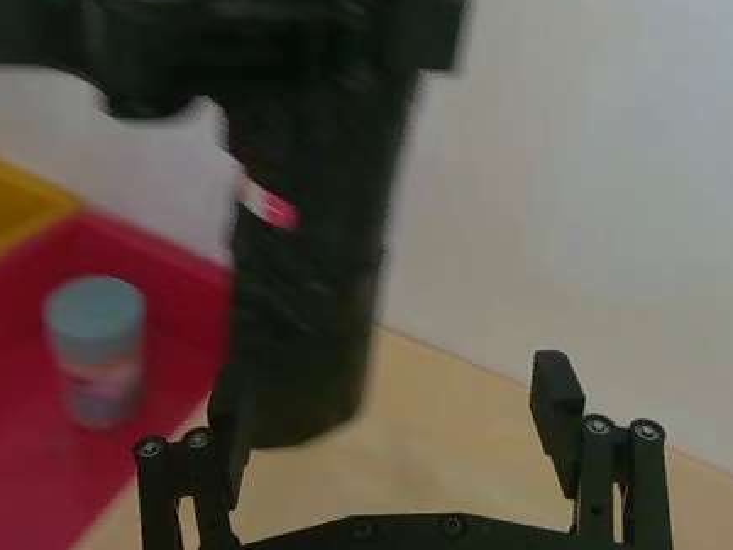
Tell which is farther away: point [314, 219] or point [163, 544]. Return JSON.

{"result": "point [314, 219]"}

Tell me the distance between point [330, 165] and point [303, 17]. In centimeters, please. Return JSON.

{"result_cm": 4.1}

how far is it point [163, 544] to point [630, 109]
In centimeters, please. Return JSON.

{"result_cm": 24.9}

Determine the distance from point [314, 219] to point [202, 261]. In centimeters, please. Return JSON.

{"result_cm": 27.7}

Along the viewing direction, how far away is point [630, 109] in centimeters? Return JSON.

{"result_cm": 28.3}

